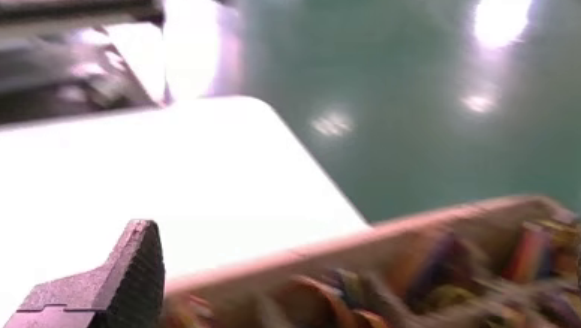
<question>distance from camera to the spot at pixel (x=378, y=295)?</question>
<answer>The spot at pixel (x=378, y=295) sits about 48.6 centimeters away.</answer>
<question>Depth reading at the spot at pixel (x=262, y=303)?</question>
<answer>It's 44.9 centimeters away.</answer>
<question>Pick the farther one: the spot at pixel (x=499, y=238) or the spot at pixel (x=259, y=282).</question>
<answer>It's the spot at pixel (x=499, y=238).</answer>
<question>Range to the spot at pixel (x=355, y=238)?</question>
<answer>About 50.4 centimeters from the camera.</answer>
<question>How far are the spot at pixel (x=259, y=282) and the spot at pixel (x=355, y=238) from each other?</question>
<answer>Around 8.8 centimeters.</answer>
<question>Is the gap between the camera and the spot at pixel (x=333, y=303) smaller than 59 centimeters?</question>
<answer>yes</answer>
